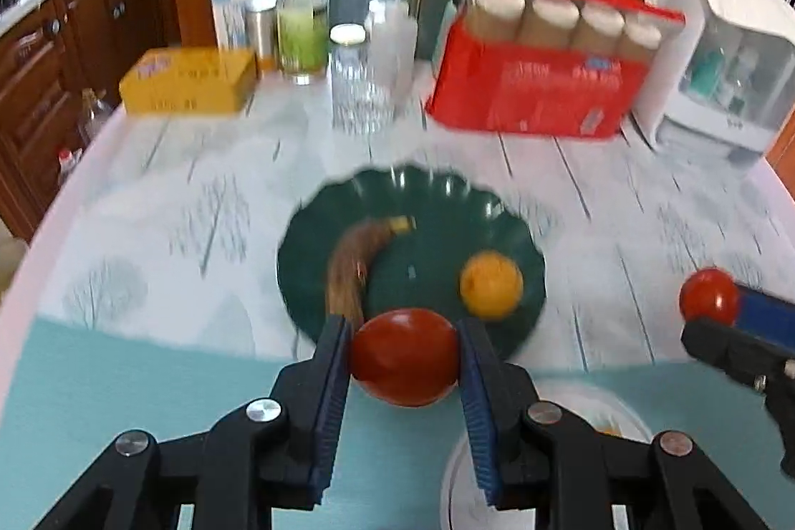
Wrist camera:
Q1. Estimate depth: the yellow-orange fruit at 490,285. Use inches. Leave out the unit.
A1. 13.9

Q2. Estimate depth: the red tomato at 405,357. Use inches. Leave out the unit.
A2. 4.4

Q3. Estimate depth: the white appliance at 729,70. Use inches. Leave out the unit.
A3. 18.7

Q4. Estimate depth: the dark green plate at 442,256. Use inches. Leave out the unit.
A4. 16.5

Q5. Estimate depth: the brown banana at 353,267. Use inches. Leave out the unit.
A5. 14.3

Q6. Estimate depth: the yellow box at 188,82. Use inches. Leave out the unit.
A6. 20.2

